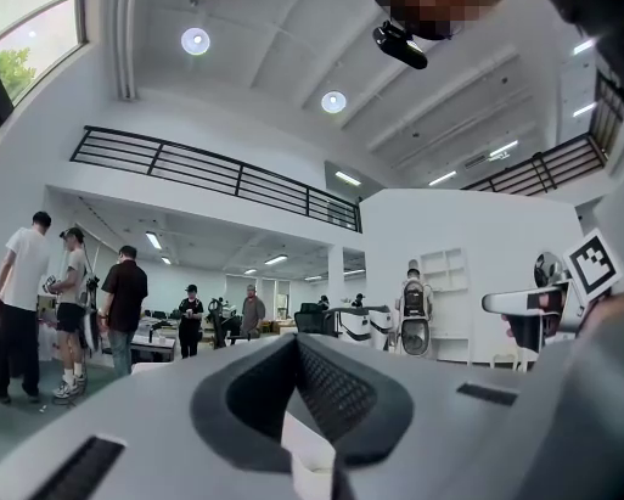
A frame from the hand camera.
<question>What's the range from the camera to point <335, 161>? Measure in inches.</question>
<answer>approx. 189.9 in</answer>
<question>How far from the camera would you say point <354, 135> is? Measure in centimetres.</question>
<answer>approx. 545.8 cm</answer>
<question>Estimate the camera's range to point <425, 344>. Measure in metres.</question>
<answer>approx. 2.082 m</answer>
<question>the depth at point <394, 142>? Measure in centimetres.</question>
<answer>approx. 549.4 cm</answer>
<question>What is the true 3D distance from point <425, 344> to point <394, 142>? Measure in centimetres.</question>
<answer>approx. 606.4 cm</answer>
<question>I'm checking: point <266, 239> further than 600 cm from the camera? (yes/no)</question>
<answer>no</answer>
